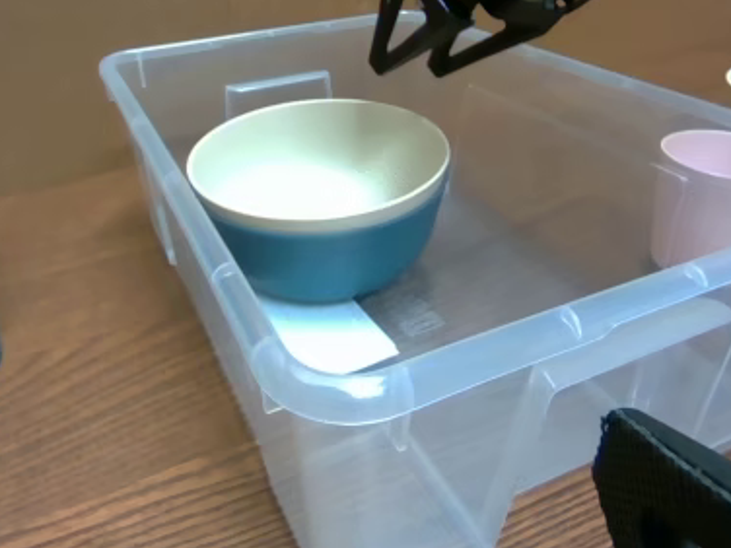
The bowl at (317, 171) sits 38.7 cm from the gripper's fingertips.
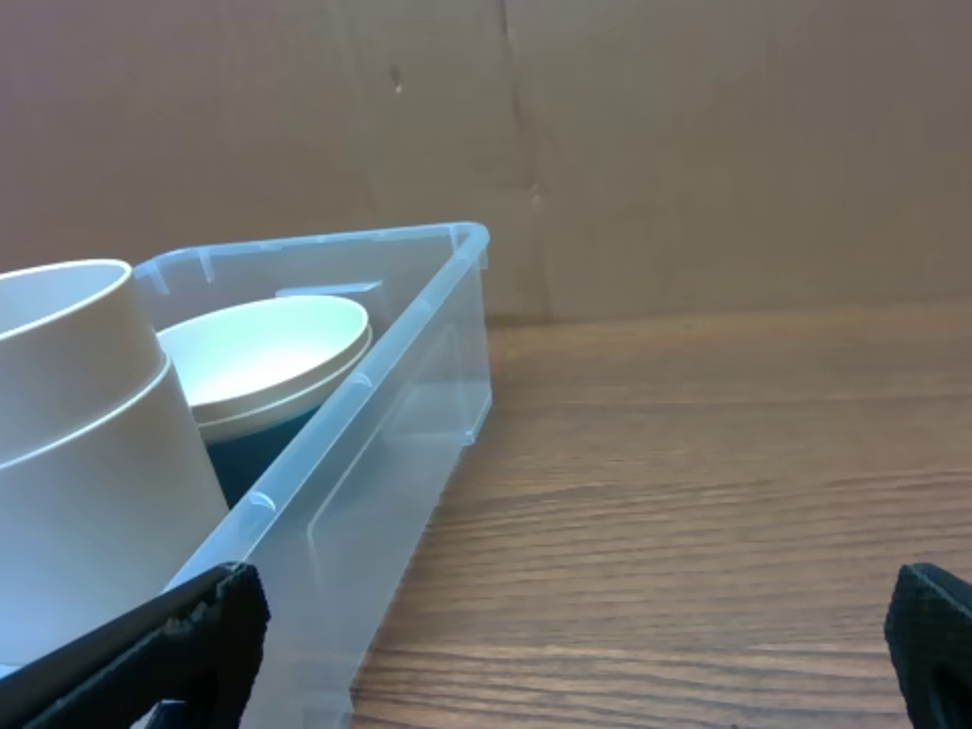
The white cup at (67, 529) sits 16.3 cm from the gripper's fingertips.
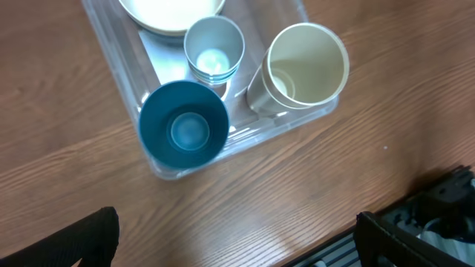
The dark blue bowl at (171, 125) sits 25.6 cm from the gripper's fingertips.
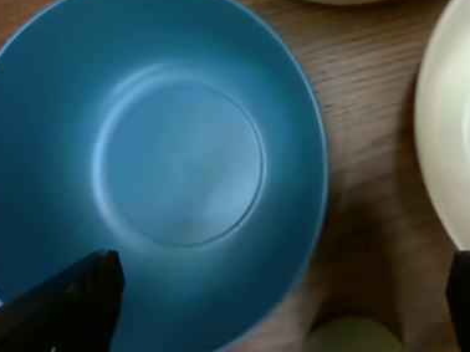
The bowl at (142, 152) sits 16.6 cm from the gripper's fingertips.
